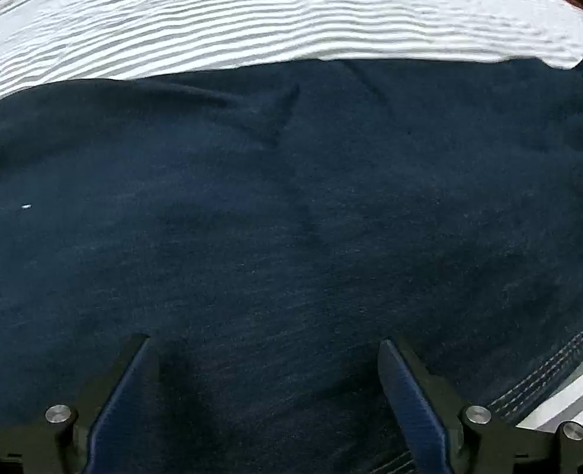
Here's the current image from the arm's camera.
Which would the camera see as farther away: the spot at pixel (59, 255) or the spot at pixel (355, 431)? The spot at pixel (59, 255).
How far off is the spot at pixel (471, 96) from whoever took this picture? 203 millimetres.
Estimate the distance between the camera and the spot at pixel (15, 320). 127 millimetres.
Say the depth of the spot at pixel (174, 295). 137 millimetres.
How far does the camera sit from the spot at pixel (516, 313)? 130 millimetres.
